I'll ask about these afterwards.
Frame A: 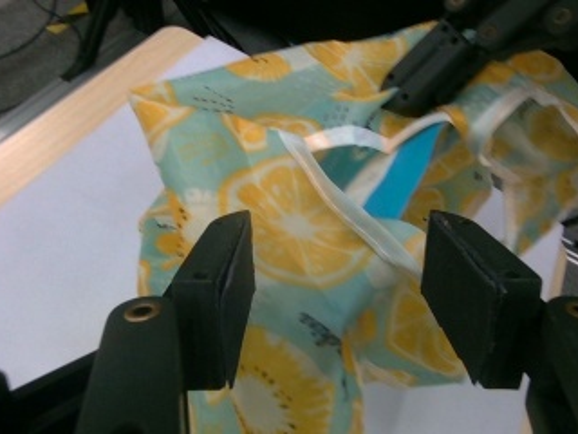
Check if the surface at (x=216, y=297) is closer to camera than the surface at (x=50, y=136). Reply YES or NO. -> YES
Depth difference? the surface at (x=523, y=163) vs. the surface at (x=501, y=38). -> 0.04 m
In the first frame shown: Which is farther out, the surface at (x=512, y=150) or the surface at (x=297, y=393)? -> the surface at (x=512, y=150)
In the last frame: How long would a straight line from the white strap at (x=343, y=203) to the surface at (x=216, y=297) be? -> 0.06 m
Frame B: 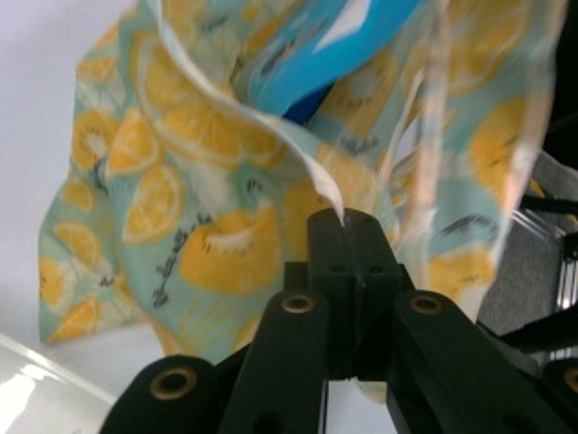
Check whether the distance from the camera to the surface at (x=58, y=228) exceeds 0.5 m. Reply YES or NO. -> NO
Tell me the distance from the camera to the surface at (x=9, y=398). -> 0.23 m
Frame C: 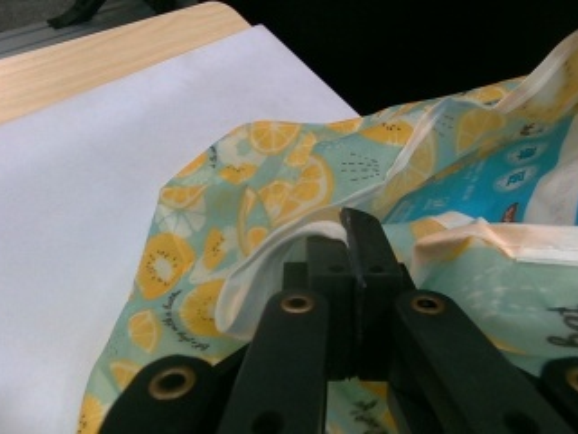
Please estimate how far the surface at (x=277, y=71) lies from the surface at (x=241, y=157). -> 0.18 m
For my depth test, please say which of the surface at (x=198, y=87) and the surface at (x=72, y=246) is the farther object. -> the surface at (x=198, y=87)
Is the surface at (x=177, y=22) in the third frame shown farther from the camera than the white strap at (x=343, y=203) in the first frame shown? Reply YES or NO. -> YES
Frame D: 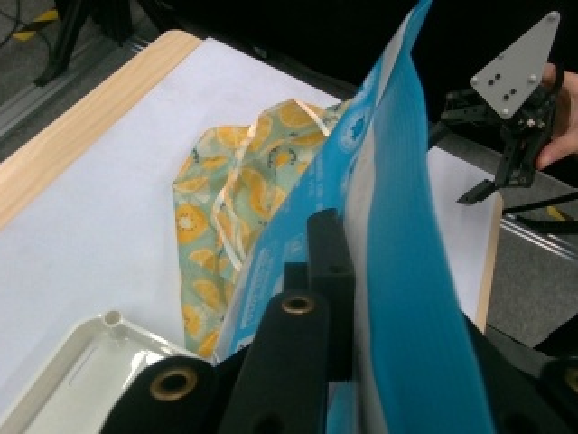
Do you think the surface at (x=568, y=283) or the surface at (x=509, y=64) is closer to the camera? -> the surface at (x=509, y=64)
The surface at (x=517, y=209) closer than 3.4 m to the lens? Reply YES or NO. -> YES
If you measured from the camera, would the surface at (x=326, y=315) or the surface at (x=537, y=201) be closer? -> the surface at (x=326, y=315)
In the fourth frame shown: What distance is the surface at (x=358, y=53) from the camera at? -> 1.38 m
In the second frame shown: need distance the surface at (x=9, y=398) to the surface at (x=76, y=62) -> 0.24 m
